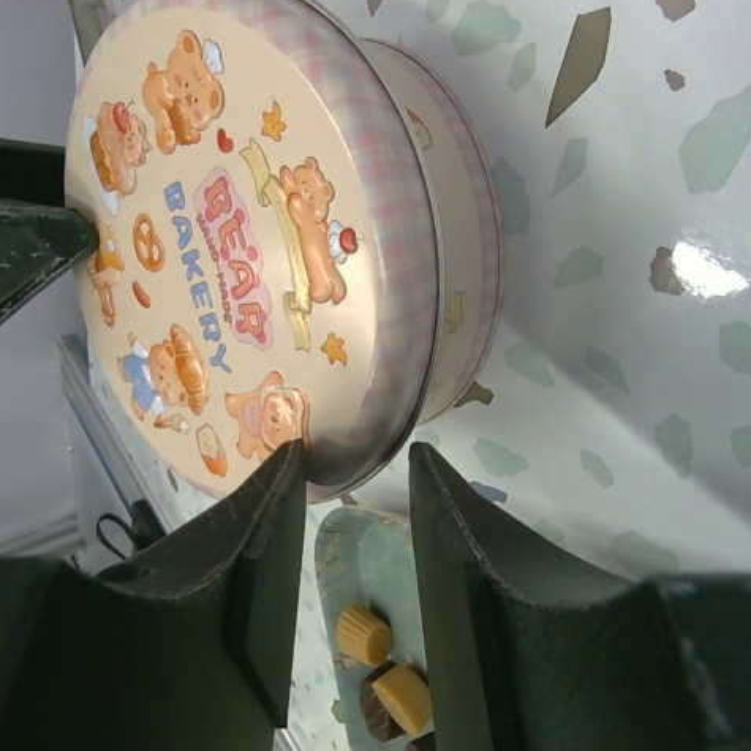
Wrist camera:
- Tell me how much farther the gripper must advance to line up with the round lid. In inches, please. Leave out the unit.
= 1.1
- L/R offset to the round lid from the tips? In inches, please. Leave out the unit. Count left as positive.
= 0.9
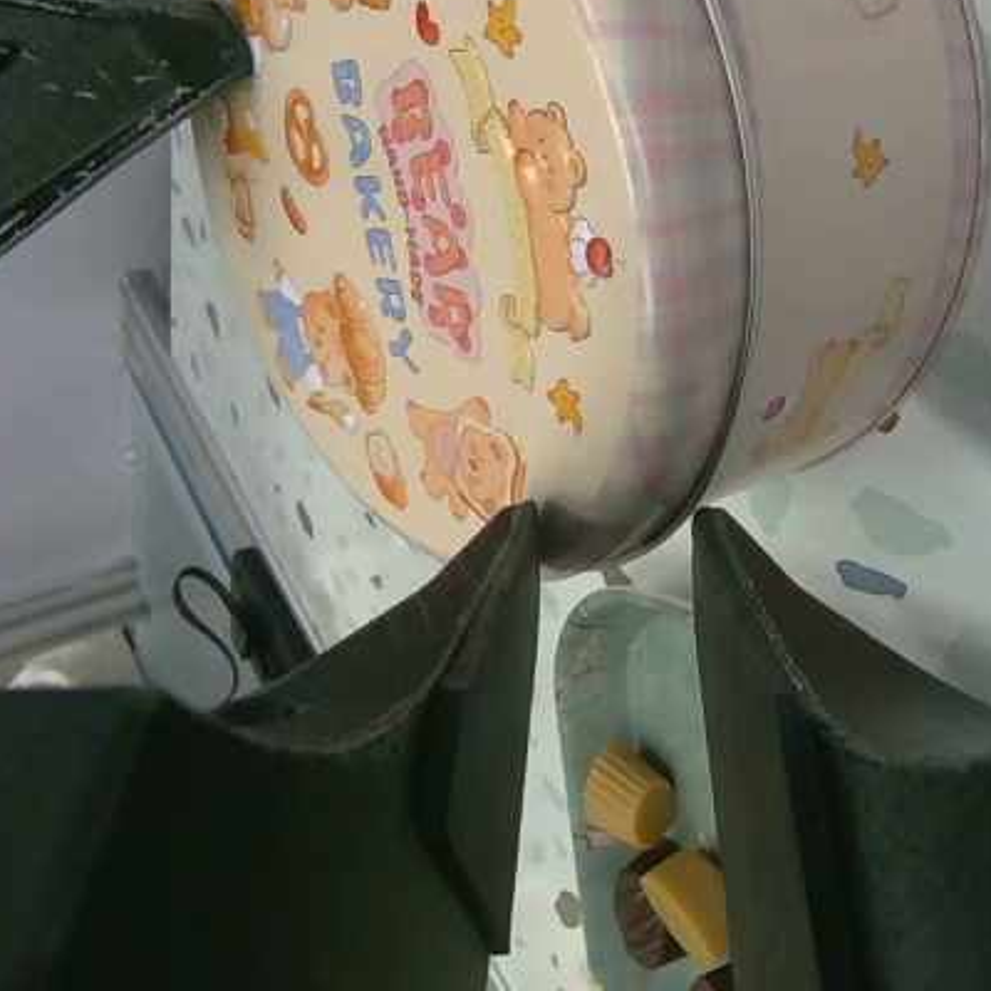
- Tell me how much farther the gripper must advance to line up with the round bear-print tin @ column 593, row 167. In inches, please. Leave out the unit.
= 0.4
- L/R offset to the chocolate @ column 647, row 942 from the tips? In inches, please. Leave out the unit. Positive means left.
= -0.3
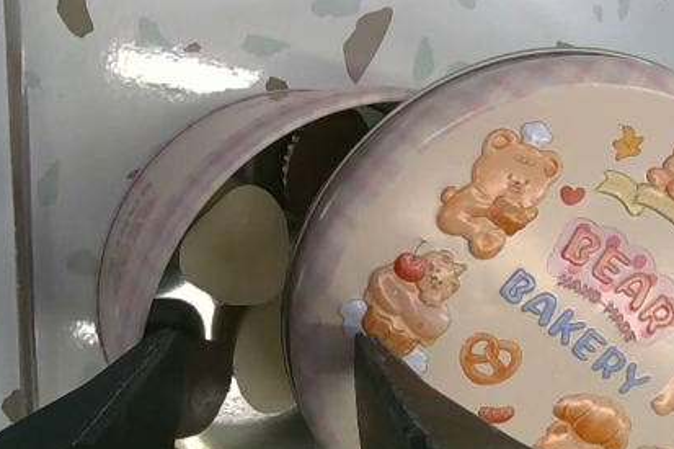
- Tell me how much farther the gripper must advance to line up with the round bakery-print lid. In inches, please. Leave out the unit.
= 0.8
- L/R offset to the round bakery-print lid from the tips? In inches, please. Leave out the unit. Positive means left.
= -2.8
